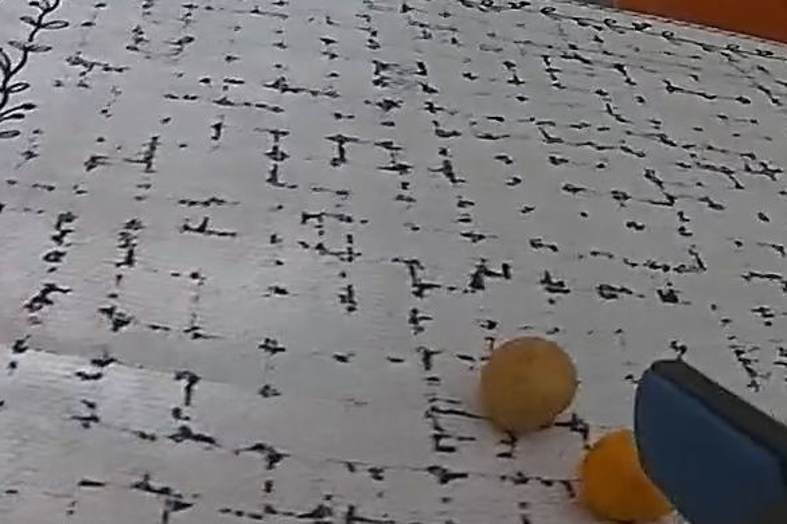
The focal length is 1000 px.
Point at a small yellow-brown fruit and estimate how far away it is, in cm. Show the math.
Pixel: (525, 388)
Edge pixels: (490, 420), (562, 348)
Size in pixels = √((562 - 490)² + (420 - 348)²) = 102 px
Physical size ≈ 2.7 cm
Depth = focal length × physical size / size in pixels = 1000 × 2.7 / 102 = 26.5 cm
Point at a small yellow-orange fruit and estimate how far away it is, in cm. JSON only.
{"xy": [607, 492], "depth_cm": 23.0}
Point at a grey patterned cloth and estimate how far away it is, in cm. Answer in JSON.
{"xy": [219, 219], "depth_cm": 31.9}
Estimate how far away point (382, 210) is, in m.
0.341
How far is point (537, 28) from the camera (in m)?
0.541
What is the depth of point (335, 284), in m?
0.302
